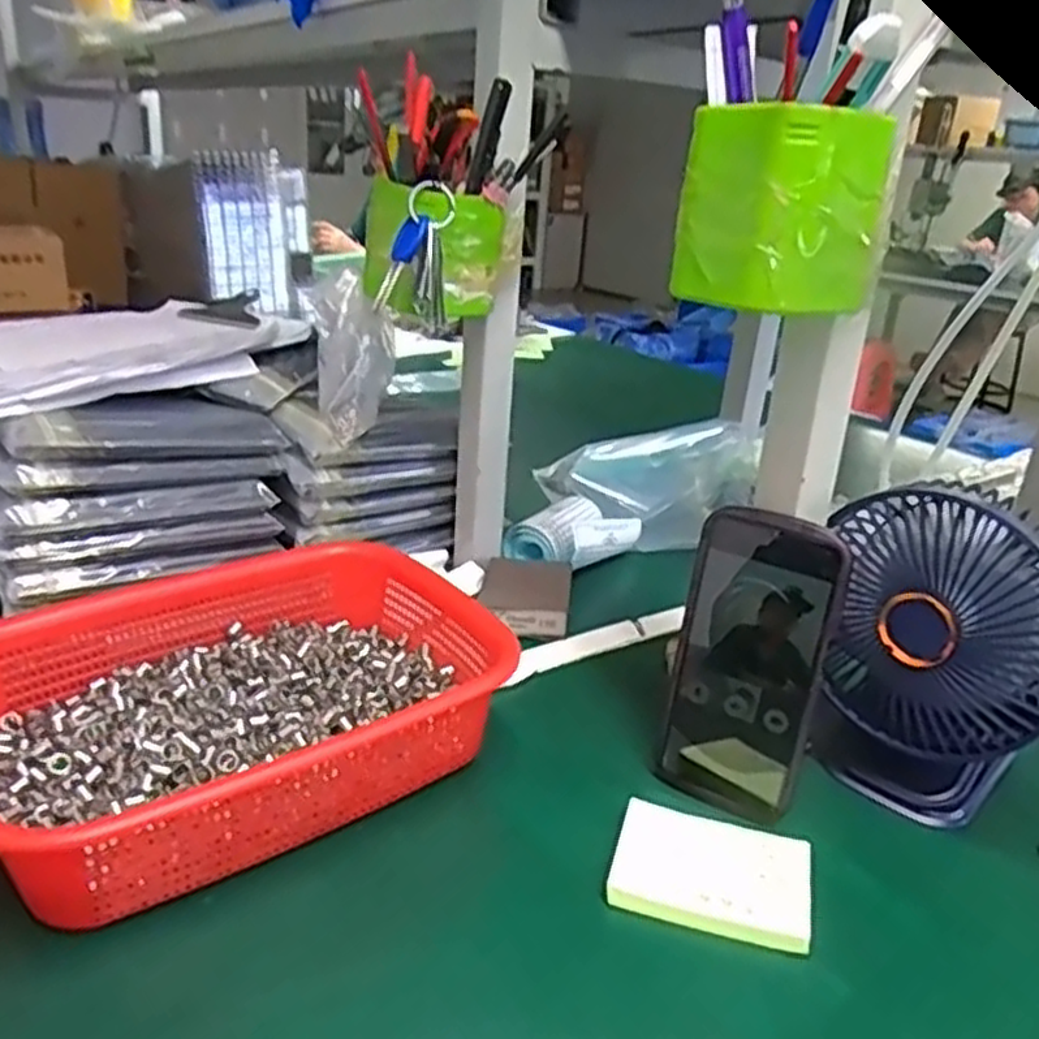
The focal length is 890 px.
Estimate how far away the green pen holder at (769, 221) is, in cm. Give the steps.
Edge pixels: (678, 205), (888, 205)
Actual size ≈ 9.3 cm
Size in pixels = 888 - 678 = 210 px
Depth = focal length * actual size / size in pixels = 890 * 9.3 / 210 = 39.4 cm
